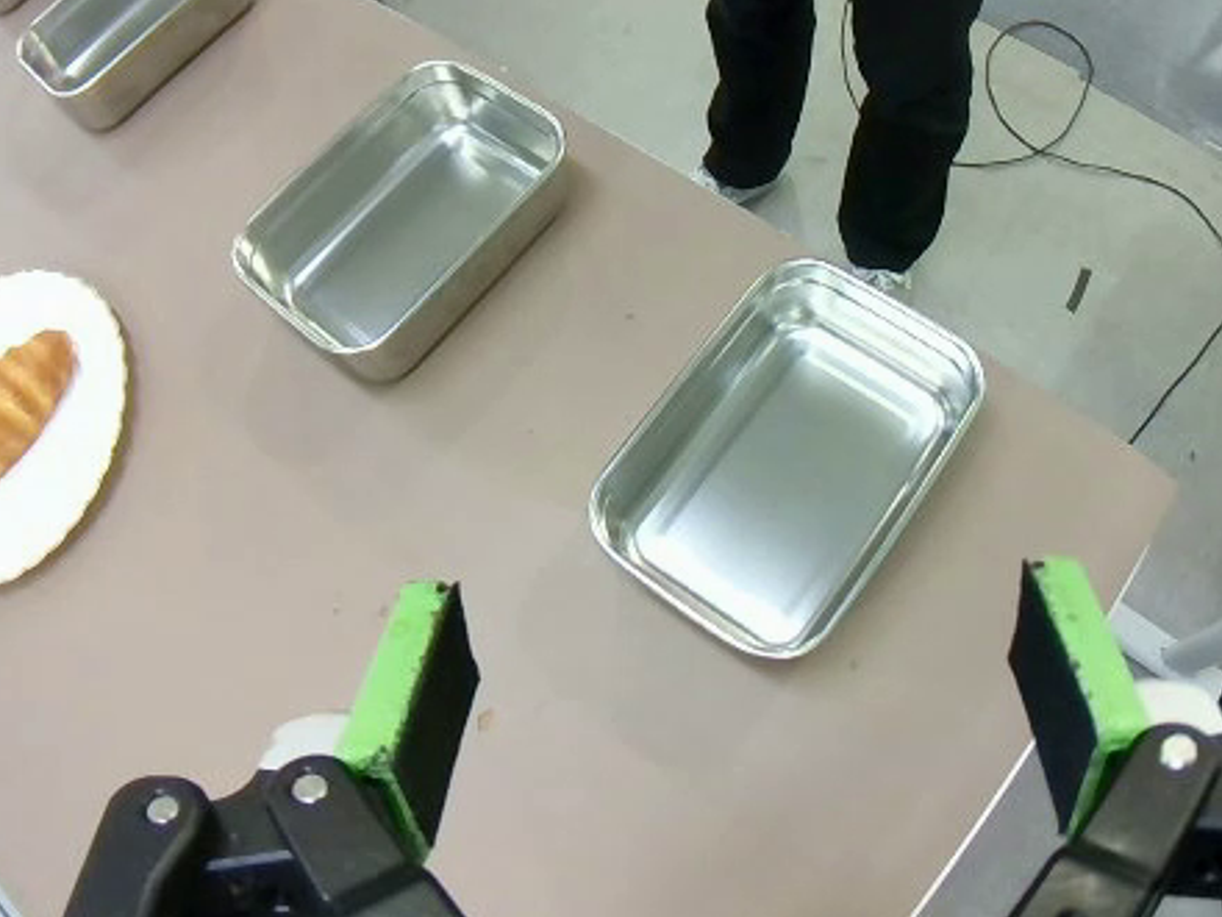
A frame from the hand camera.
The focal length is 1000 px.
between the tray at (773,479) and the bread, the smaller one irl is the bread.
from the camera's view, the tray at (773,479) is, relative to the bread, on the right.
